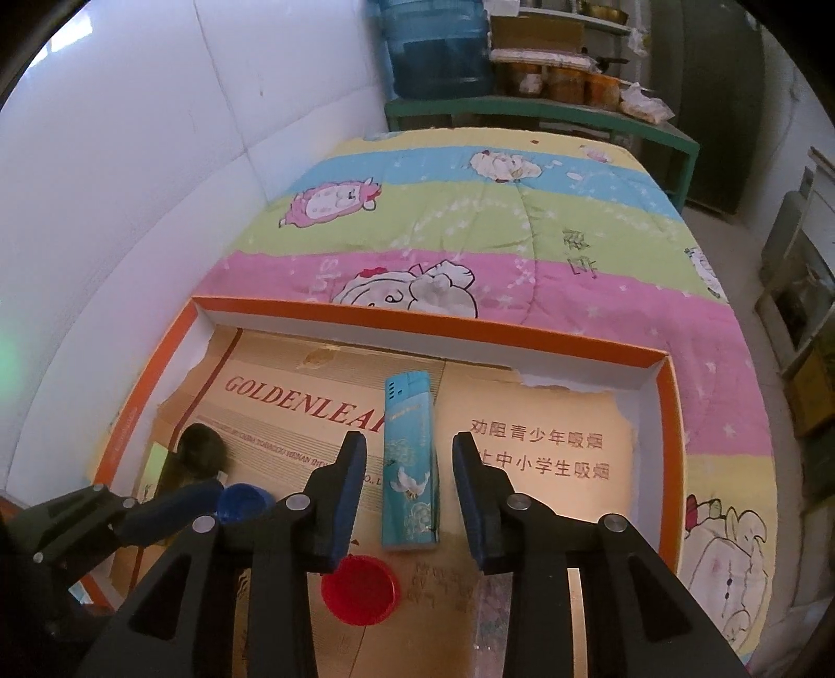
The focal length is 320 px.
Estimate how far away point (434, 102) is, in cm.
58.8
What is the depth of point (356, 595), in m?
0.097
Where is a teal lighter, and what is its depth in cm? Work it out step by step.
Pixel: (410, 462)
Edges: (383, 460), (436, 461)
Size in pixels = √((436 - 383)² + (461 - 460)²) = 53 px
Physical size ≈ 2.2 cm
Distance = focal length · physical size / size in pixels = 320 · 2.2 / 53 = 13.3 cm
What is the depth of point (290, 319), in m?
0.181
